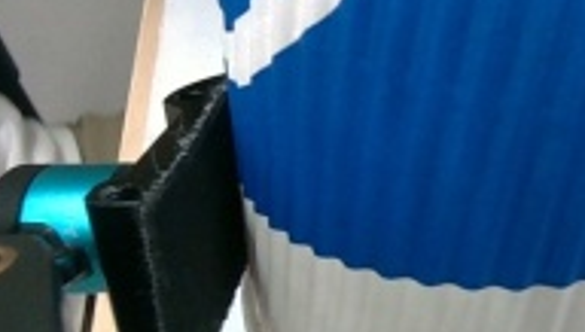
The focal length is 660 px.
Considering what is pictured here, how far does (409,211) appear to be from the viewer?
0.072 m

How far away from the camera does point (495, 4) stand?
0.199 feet

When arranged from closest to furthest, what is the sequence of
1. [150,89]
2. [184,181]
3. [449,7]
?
1. [449,7]
2. [184,181]
3. [150,89]

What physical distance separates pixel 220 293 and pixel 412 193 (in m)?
0.040

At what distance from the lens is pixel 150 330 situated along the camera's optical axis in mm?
86

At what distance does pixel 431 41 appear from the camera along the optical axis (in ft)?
0.211

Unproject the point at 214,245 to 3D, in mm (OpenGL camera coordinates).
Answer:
(-10, -11, -97)

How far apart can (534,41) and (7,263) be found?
59mm

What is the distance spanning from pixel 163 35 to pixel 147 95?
3.3 cm

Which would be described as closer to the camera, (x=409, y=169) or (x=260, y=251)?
(x=409, y=169)

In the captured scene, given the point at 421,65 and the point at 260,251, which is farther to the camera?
the point at 260,251

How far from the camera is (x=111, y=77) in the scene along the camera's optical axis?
118.5 centimetres

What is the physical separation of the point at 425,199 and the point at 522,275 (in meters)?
0.014

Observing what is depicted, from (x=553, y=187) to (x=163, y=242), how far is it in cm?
4.6

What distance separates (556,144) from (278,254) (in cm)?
3.9

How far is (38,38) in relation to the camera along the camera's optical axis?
1275 millimetres

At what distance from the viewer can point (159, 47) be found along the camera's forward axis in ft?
0.987

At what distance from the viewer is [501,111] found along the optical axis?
6.4 cm

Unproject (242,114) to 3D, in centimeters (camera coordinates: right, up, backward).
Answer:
(-0.6, 0.6, -8.5)

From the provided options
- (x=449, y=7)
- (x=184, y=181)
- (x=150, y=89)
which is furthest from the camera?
(x=150, y=89)

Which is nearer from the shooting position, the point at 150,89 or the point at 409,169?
the point at 409,169

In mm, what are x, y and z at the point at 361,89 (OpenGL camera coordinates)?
(7, 8, -70)

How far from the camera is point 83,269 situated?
0.289 feet
